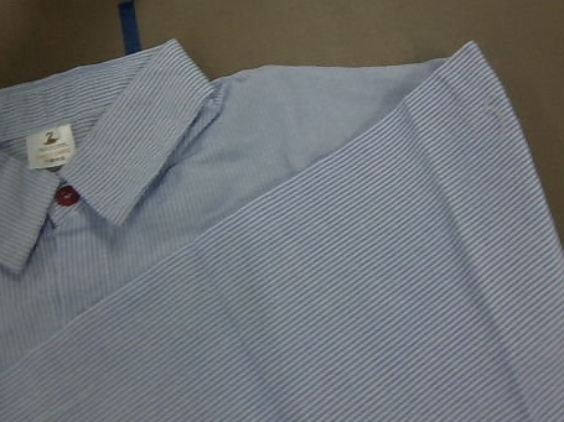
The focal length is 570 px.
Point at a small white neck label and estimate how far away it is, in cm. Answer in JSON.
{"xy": [51, 146], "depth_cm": 33.1}
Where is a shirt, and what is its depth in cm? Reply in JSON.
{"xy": [384, 298], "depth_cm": 29.8}
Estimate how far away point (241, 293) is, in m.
0.30
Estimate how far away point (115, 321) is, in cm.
29.3
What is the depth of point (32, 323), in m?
0.29
